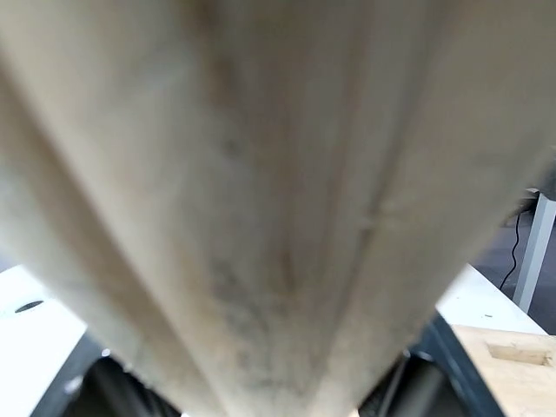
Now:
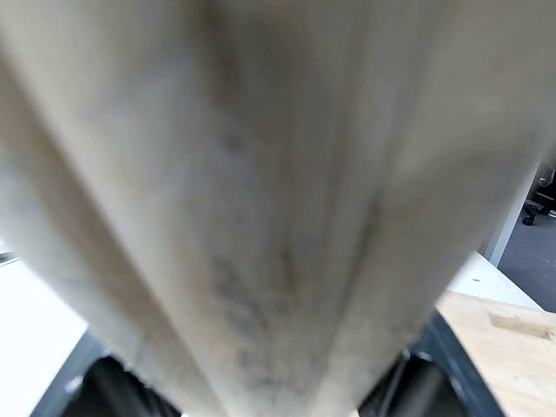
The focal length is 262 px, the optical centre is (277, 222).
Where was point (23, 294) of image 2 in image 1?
[39, 339]
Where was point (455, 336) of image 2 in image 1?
on the gripper
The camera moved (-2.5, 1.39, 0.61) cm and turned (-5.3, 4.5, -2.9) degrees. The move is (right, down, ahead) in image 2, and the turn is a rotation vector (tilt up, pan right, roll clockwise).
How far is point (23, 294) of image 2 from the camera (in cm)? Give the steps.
Same point in image 1: (39, 339)
Lens distortion: small
With the camera's turn undone = (39, 339) rotated by (5.3, -4.5, 2.9) degrees = (3, 306)
Disparity in x = 3 - 23 = -20 px
Pixels from centre = 3 - 277 = -274 px
Depth = (focal length * move right - pixels from centre * move ahead) / disparity = (262 * (-2.5) - (-274) * 0.61) / (-20) = (-655 - (-167.14)) / (-20) = -487.86 / (-20) = 24.4 cm
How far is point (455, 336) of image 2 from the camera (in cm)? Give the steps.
Same point in image 1: it moves with the camera, so can't triangulate
Estimated depth: about 5.4 cm
